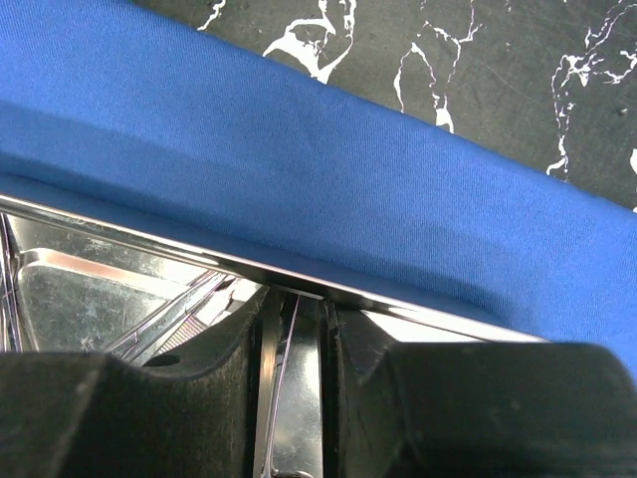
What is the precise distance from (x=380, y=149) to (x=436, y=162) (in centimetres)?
2.0

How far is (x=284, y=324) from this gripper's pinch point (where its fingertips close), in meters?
0.017

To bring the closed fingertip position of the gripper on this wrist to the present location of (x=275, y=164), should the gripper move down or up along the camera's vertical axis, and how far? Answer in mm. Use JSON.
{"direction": "up", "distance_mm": 44}

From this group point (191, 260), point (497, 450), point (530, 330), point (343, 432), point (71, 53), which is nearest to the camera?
point (497, 450)

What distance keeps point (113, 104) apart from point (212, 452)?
119 mm

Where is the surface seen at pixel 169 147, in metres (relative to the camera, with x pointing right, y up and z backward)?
(-0.052, 0.033, -0.136)

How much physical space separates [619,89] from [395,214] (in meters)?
0.093

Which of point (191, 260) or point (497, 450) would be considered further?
point (191, 260)

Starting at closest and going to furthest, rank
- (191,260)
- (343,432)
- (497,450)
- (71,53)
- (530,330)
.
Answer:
1. (497,450)
2. (343,432)
3. (191,260)
4. (71,53)
5. (530,330)

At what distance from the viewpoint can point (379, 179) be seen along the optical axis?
0.459 feet

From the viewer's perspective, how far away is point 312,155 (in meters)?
0.138

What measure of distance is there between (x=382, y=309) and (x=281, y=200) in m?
0.056

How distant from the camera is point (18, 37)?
0.410ft

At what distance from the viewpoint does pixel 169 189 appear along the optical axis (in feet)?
0.456

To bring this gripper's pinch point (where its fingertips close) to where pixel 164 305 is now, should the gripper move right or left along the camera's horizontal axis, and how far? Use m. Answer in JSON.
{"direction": "left", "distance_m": 0.052}

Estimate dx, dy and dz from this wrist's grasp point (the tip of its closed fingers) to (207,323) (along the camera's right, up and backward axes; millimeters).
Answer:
(-36, -15, -3)

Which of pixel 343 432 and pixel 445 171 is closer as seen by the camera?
pixel 343 432

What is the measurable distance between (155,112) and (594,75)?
0.156 meters

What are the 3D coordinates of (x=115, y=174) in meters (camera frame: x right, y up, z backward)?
(-0.072, 0.024, -0.137)

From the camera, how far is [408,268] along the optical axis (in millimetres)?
148

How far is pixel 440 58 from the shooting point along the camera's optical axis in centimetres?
13.7

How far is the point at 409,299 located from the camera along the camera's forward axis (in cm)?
11.5

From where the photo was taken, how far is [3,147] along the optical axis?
5.28 inches

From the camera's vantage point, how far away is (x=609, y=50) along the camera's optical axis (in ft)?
0.451

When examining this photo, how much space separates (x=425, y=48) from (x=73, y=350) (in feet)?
0.579

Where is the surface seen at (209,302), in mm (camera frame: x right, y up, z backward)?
(-42, -23, -151)

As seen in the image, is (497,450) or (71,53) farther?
(71,53)
